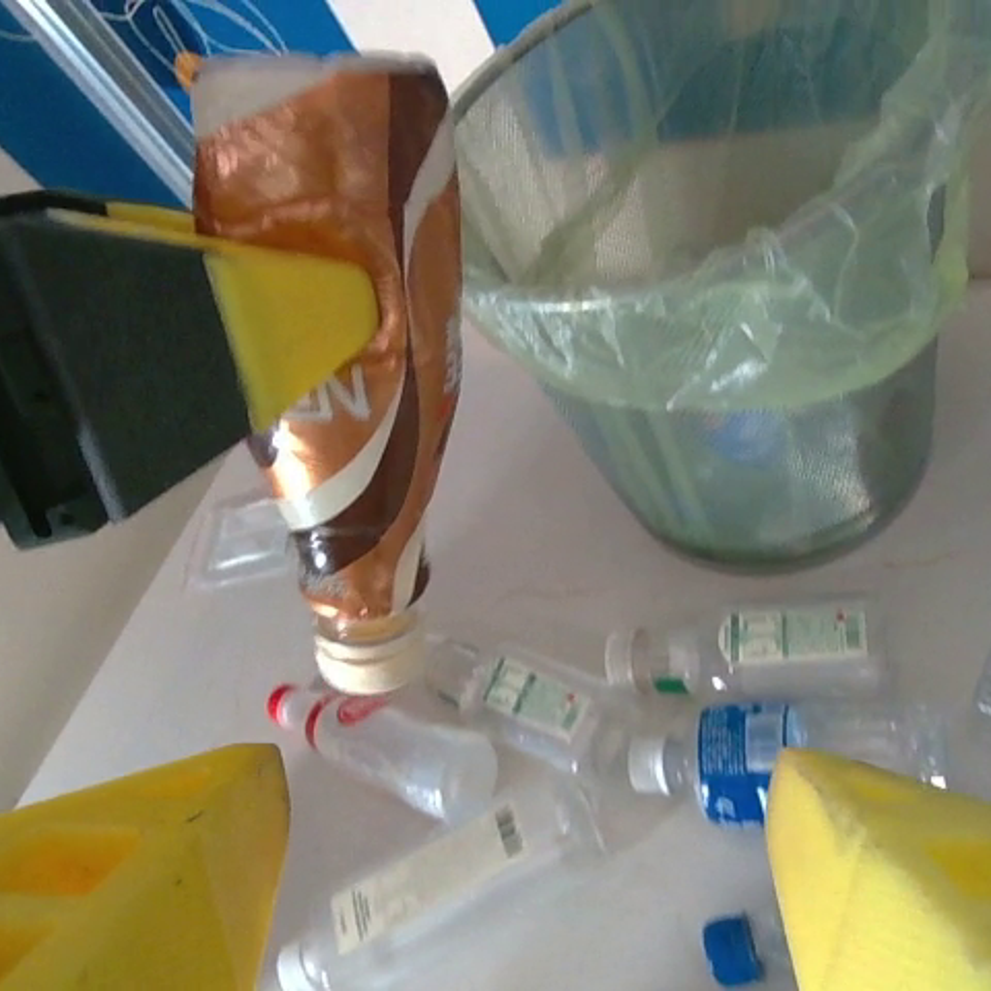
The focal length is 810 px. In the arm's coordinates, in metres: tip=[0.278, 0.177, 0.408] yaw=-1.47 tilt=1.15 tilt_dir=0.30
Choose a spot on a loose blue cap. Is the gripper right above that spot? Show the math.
Loose blue cap: at (738, 952)
Where the gripper would land: below the image
Gap right in the image ≈ -0.044 m
Gap up in the image ≈ 0.029 m
Image right, in the arm's axes = (cos(yaw), sin(yaw)) = (cos(-1.47), sin(-1.47)) = (0.101, -0.995)
Image up, in the arm's axes = (-sin(yaw), cos(yaw)) = (0.995, 0.101)
Move = gap right × image right + gap up × image up = -0.044 × (0.101, -0.995) + 0.029 × (0.995, 0.101) = (0.024, 0.047) m
Goal = tip + move = (0.278, 0.177) + (0.024, 0.047) = (0.302, 0.224) m
Length of the move = √(0.024² + 0.047²) = 0.053 m
Lined up (within 0.02 m)? 0.053 ≥ 0.02, so no
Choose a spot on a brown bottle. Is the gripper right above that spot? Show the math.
Brown bottle: at (358, 395)
Where the gripper would land: below the image
Gap right in the image ≈ -0.052 m
Gap up in the image ≈ 0.101 m
Image right, in the arm's axes = (cos(yaw), sin(yaw)) = (cos(-1.47), sin(-1.47)) = (0.101, -0.995)
Image up, in the arm's axes = (-sin(yaw), cos(yaw)) = (0.995, 0.101)
Move = gap right × image right + gap up × image up = -0.052 × (0.101, -0.995) + 0.101 × (0.995, 0.101) = (0.095, 0.062) m
Goal = tip + move = (0.278, 0.177) + (0.095, 0.062) = (0.373, 0.239) m
Length of the move = √(0.095² + 0.062²) = 0.113 m
Lined up (within 0.02 m)? 0.113 ≥ 0.02, so no
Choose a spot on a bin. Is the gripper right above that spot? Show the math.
Bin: at (769, 457)
Where the gripper would land: below the image
Gap right in the image ≈ 0.023 m
Gap up in the image ≈ 0.239 m
Image right, in the arm's axes = (cos(yaw), sin(yaw)) = (cos(-1.47), sin(-1.47)) = (0.101, -0.995)
Image up, in the arm's axes = (-sin(yaw), cos(yaw)) = (0.995, 0.101)
Move = gap right × image right + gap up × image up = 0.023 × (0.101, -0.995) + 0.239 × (0.995, 0.101) = (0.240, 0.001) m
Goal = tip + move = (0.278, 0.177) + (0.240, 0.001) = (0.518, 0.178) m
Length of the move = √(0.240² + 0.001²) = 0.240 m
Lined up (within 0.02 m)? 0.240 ≥ 0.02, so no
